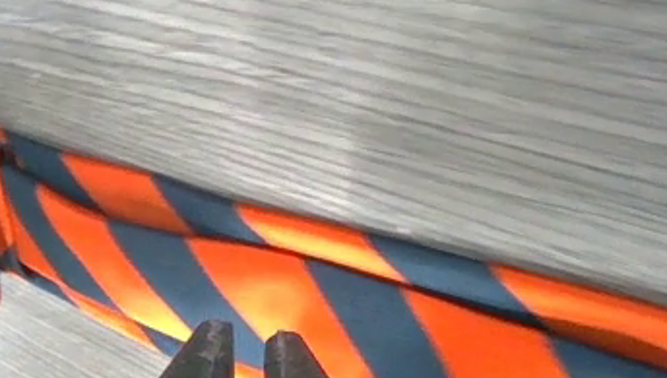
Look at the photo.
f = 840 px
Tell me the distance between the spot at (181, 84) and the spot at (37, 165). (in metres)
0.065 meters
When you look at this picture and think about how far things are from the camera, which would you say is nearer, the spot at (565, 334) or the spot at (208, 128)?
The spot at (565, 334)
From where the camera stands, is the spot at (656, 185) or the spot at (37, 165) closer?
The spot at (656, 185)
Compare the spot at (181, 84) with the spot at (621, 299): which one is closer to the camera?
The spot at (621, 299)
From where this photo was taken, how far away is the spot at (578, 301) (metres)?
0.156 meters
What's the distance between the spot at (208, 128) and the spot at (578, 301) (metres)?
0.091 meters
Estimate the true distance between the spot at (621, 299) and the spot at (656, 185). (in metres)
0.023 meters
